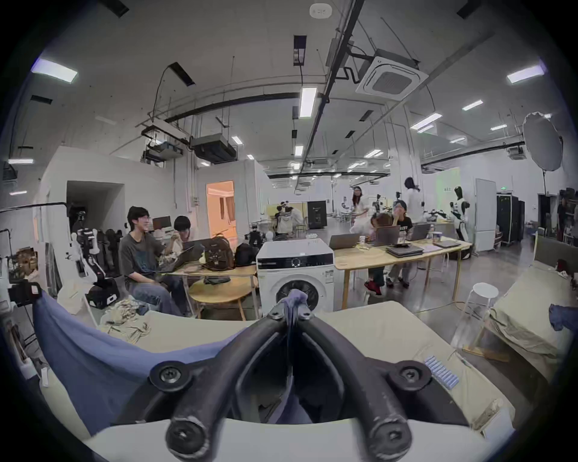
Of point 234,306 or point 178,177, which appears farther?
point 178,177

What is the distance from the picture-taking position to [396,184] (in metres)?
5.42

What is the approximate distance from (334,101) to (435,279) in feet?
21.06

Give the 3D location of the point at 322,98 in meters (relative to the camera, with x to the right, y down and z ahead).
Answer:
(0.743, -2.954, 3.019)

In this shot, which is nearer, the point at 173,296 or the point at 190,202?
the point at 173,296

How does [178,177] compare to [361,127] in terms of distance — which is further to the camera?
[361,127]

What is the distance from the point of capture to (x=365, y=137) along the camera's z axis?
260.89 inches

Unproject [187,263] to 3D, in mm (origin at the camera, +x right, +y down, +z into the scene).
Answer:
(-979, 309, 1455)

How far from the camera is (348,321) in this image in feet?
2.68

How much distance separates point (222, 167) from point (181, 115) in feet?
9.39

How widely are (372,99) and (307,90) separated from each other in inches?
165.79

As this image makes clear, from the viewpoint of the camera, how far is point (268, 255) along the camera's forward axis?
4.268ft

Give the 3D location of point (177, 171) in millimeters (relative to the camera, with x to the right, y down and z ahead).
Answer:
(-3978, -2134, 5063)

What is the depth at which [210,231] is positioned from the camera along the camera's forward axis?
5.90m

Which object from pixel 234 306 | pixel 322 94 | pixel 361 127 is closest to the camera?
pixel 234 306

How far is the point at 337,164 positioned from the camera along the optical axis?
808.2 centimetres

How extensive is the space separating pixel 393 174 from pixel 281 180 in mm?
5007

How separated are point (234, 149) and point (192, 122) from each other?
1.94 metres

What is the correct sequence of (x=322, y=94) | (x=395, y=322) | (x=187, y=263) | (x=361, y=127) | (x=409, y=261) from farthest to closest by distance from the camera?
(x=361, y=127), (x=322, y=94), (x=187, y=263), (x=409, y=261), (x=395, y=322)

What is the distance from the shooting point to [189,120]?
14.767ft

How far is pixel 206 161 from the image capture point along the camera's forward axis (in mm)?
5880

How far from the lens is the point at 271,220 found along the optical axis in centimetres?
643.6

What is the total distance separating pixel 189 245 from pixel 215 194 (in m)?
5.14
